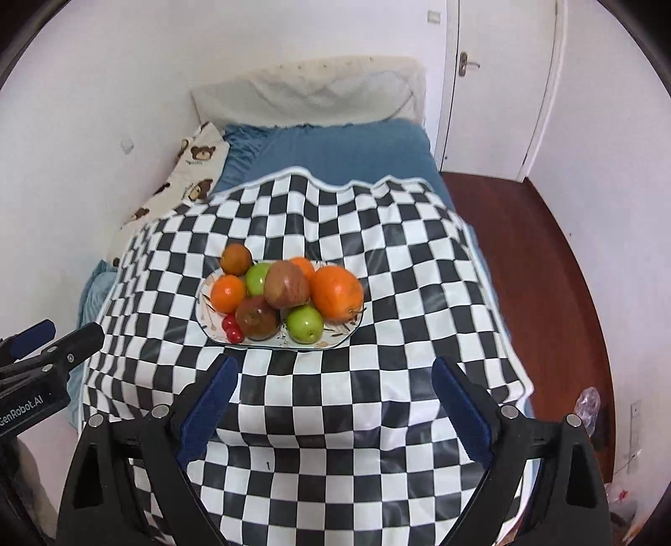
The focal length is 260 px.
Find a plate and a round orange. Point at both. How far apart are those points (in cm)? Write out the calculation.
Plate: pixel (334, 334), depth ≈ 38.6 cm
Round orange: pixel (336, 292), depth ≈ 36.3 cm
Offset in the image plane ≈ 6.5 cm
Depth offset = 38.6 - 36.3 = 2.3 cm
Distance = sqrt(offset in the image plane^2 + depth offset^2) = sqrt(6.5^2 + 2.3^2) = 6.9 cm
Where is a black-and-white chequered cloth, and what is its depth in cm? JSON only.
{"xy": [336, 446], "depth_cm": 32.1}
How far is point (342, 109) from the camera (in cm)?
153.6
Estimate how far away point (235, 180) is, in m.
1.26
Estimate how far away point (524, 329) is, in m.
1.20
